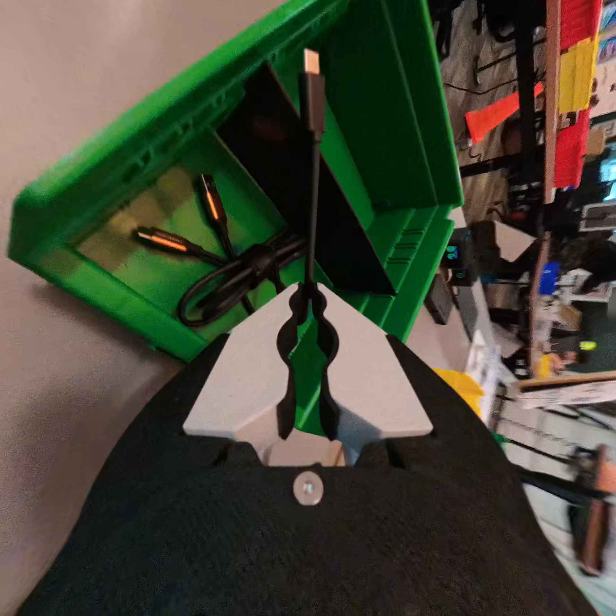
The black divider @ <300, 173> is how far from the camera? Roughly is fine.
The black divider @ <300, 173> sits about 7 in away.
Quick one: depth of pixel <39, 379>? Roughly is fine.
It's about 6 in away.
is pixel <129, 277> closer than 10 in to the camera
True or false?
True.
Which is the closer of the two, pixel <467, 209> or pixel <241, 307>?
I'd say pixel <241, 307>.
